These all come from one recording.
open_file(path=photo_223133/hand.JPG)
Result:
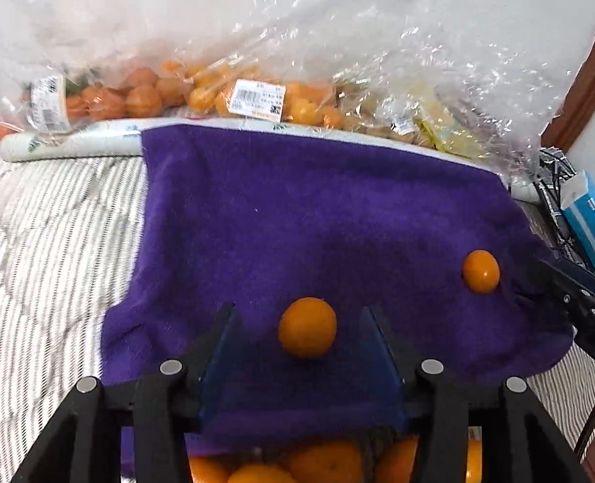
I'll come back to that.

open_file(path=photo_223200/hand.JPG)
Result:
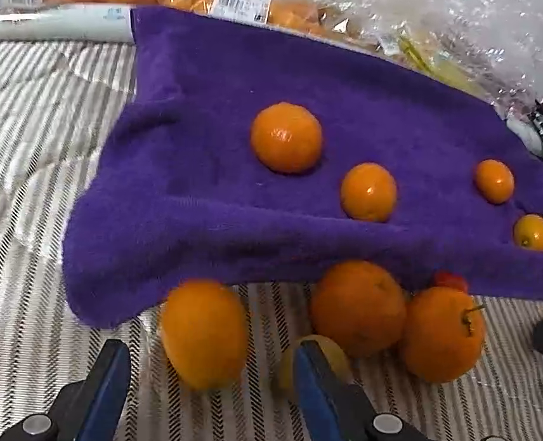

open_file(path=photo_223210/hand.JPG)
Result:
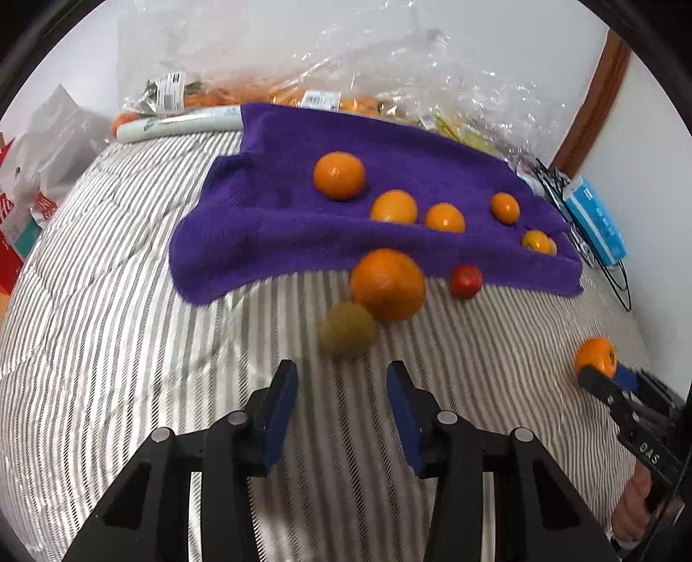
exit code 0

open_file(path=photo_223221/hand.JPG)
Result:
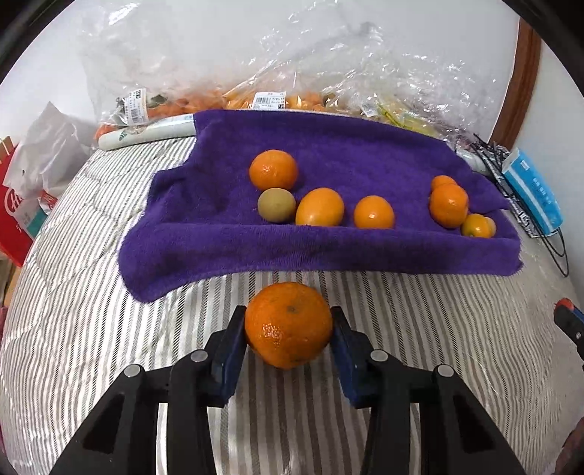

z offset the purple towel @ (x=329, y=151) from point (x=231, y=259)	4.8 inches
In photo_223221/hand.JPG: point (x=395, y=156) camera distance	10.8 inches
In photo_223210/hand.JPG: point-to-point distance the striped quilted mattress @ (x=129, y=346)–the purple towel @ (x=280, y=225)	4.3 inches
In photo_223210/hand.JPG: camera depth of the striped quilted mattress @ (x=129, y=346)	4.4 inches
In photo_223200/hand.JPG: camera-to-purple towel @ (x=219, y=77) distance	10.3 inches
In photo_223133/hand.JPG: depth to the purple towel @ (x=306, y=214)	8.9 inches
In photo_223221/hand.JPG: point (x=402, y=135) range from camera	10.9 inches
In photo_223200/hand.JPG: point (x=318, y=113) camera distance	11.0 inches
